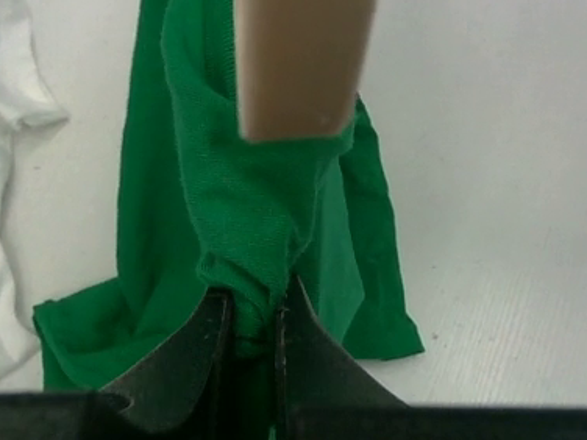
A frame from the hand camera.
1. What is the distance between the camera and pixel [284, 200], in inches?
4.9 inches
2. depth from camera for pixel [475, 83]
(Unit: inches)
20.0 inches
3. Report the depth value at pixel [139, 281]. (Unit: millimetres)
405 millimetres
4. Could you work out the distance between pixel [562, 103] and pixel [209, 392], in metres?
0.490 metres
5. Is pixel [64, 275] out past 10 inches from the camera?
Yes
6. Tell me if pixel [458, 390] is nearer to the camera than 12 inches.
No
